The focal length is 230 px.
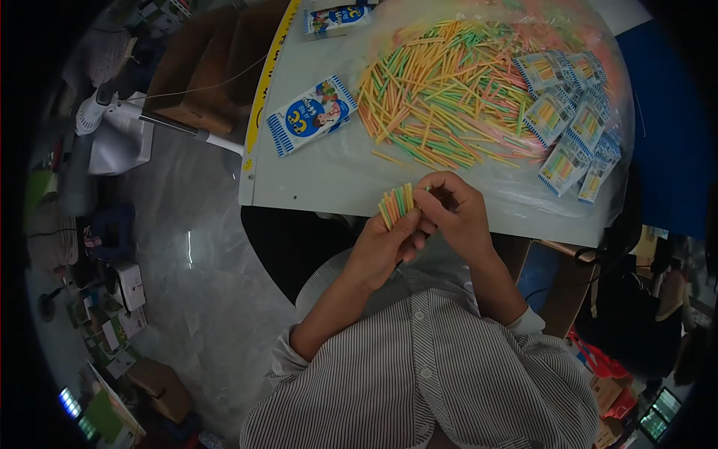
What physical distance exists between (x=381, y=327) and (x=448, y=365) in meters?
0.094

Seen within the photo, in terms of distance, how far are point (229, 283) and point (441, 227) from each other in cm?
114.3

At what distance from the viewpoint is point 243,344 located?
1067 mm

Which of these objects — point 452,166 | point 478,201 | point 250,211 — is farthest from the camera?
point 250,211

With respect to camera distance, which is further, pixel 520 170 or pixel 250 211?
pixel 250 211

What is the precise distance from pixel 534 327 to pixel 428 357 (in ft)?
0.595

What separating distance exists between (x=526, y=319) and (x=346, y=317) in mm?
252

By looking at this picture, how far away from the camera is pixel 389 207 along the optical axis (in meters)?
0.241

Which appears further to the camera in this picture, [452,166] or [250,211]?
[250,211]

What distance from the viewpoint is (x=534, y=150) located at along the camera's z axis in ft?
0.935

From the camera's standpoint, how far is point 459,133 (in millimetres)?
278

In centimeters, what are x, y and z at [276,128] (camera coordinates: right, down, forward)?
(-13.5, -14.4, 26.8)

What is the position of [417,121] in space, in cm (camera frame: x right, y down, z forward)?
(5.6, -15.1, 27.6)

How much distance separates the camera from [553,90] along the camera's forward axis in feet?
0.746

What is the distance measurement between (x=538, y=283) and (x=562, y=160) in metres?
0.525

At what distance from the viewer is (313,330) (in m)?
0.266

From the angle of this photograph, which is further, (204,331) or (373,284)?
(204,331)

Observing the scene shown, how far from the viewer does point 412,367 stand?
216mm

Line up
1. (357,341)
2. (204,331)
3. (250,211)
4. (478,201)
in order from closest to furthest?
(478,201), (357,341), (250,211), (204,331)

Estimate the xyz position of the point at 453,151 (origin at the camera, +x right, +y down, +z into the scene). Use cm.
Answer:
(10.6, -11.2, 28.3)

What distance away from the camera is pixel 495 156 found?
285mm

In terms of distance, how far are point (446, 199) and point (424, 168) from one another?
0.058 metres

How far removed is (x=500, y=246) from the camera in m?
0.405
